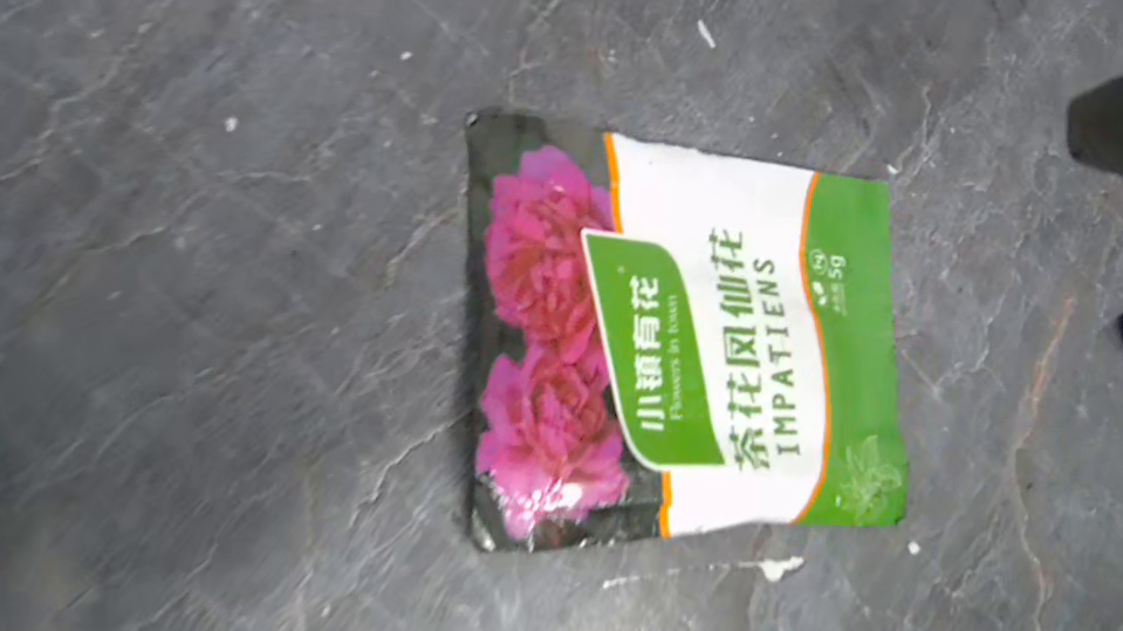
Question: Let's figure out how wide the red-pink flower-field packet at <683, 365> is.
Answer: roughly 10.2 centimeters

